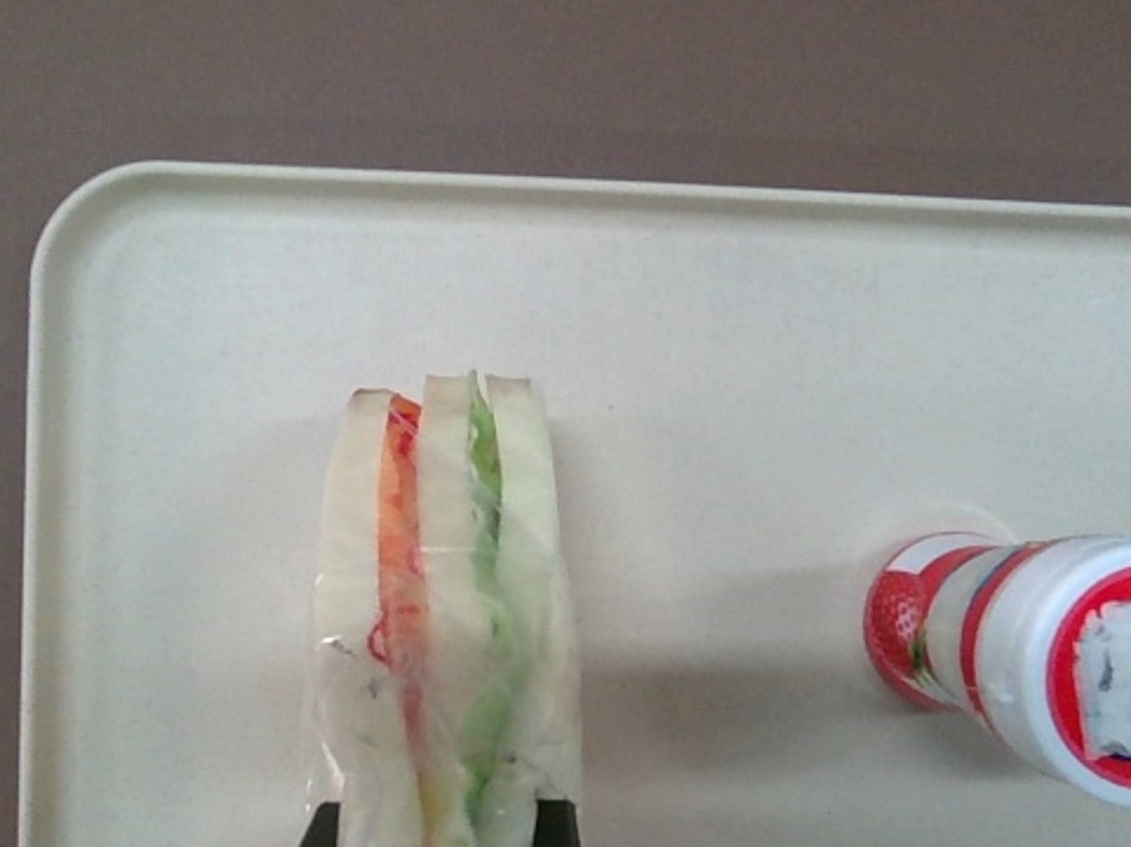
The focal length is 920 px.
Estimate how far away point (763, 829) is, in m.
0.260
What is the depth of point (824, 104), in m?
0.259
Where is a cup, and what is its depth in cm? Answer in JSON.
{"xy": [1073, 692], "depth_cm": 17.8}
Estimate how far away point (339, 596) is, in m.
0.173
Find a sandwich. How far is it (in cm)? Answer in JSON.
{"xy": [440, 688], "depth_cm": 15.6}
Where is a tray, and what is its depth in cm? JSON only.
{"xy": [758, 314], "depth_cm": 25.7}
